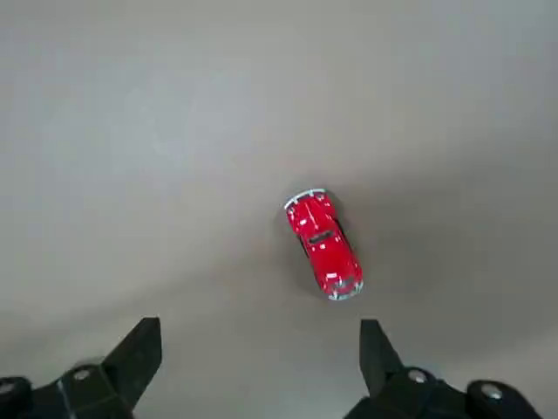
Does pixel (69,322) fall at a range of less than 21 centimeters from the camera? Return a boolean. false
Length of the straight line joining pixel (540,41) and pixel (69,322)? about 56.2 centimeters
Tell me if the car at pixel (324,243) is nearer to the camera than 75 centimeters. Return a boolean. true
Report the point-to-point distance between the car at pixel (324,243) and pixel (40,317). about 33.1 centimeters
